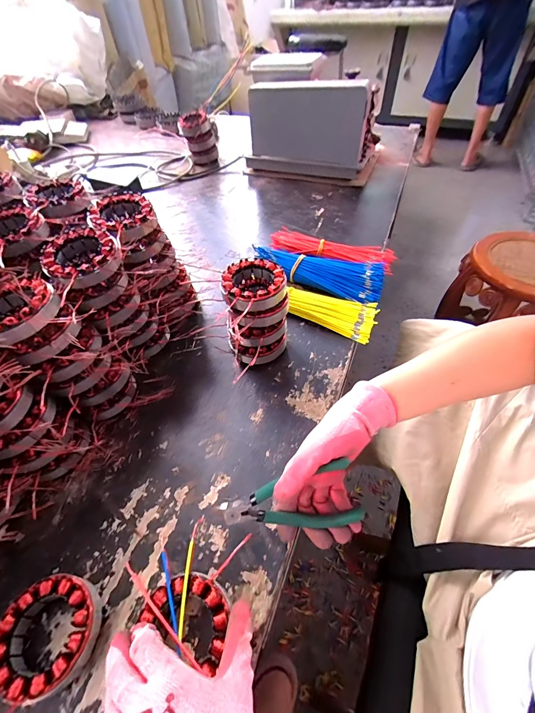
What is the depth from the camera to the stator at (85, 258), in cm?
40.4
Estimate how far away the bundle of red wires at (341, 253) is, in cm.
65.3
